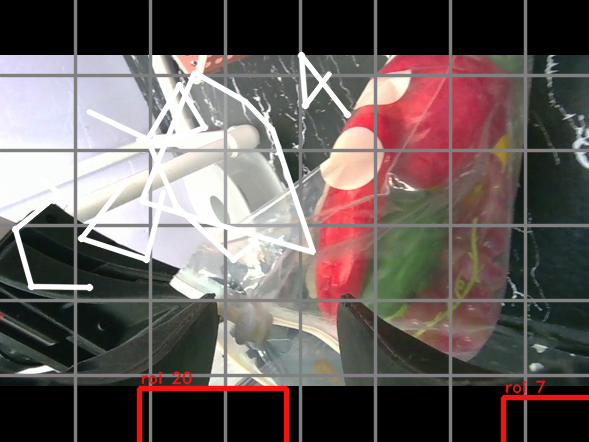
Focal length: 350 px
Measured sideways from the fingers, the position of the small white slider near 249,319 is 1.2 cm left.
